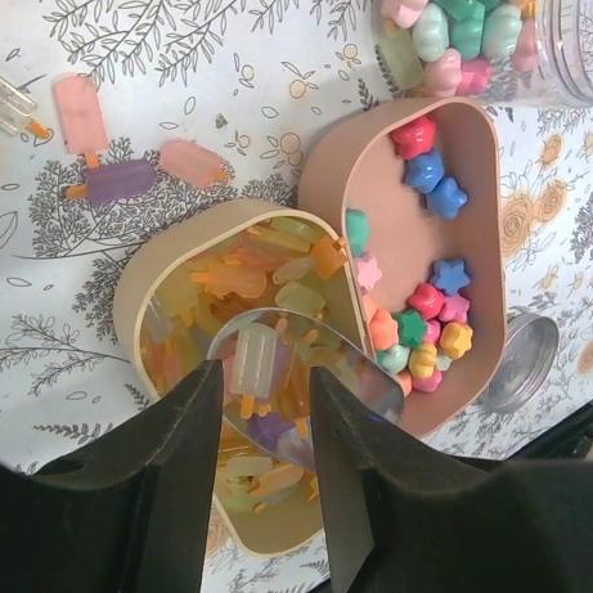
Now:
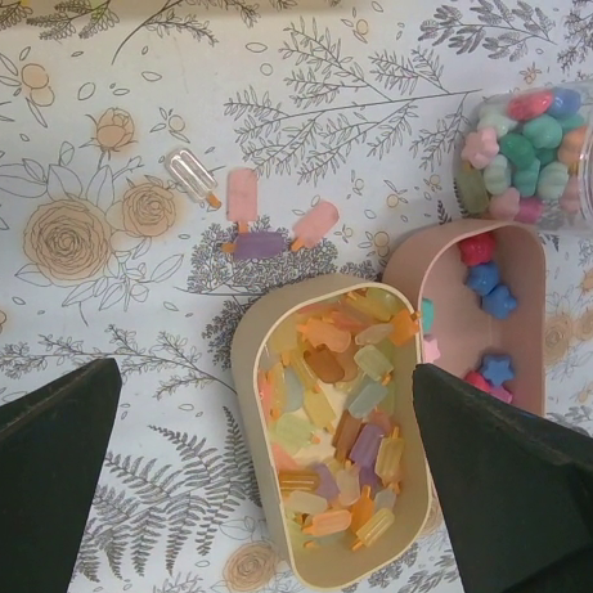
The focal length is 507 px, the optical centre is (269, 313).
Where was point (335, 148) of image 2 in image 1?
[203, 25]
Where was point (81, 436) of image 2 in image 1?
on the gripper
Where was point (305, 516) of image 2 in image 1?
[250, 478]
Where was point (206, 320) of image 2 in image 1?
[74, 290]
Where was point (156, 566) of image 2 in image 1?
hidden
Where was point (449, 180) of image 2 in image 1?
[369, 49]
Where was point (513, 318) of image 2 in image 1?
[465, 215]
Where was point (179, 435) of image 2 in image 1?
[77, 428]
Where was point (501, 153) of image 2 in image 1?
[432, 2]
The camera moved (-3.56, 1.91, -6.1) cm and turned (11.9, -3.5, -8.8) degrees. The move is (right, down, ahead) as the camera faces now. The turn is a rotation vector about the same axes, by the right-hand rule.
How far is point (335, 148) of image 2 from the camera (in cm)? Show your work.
Same point in image 1: (203, 25)
Lens distortion: small
With the camera's turn undone = (203, 25) rotated by (-11.9, 3.5, 8.8) degrees = (272, 148)
Parallax in x = 272 - 335 = -63 px
Pixels from centre = 272 - 269 = 3 px
Depth = (focal length · move right - pixels from centre · move ahead) / parallax = (507 · (-3.56) - 3 · (-6.1)) / (-63) = (-1804.92 - (-18.3)) / (-63) = -1786.62 / (-63) = 28.4 cm
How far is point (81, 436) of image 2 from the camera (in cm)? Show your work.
Same point in image 1: it moves with the camera, so can't triangulate
Depth by eye ≈ 12.3 cm
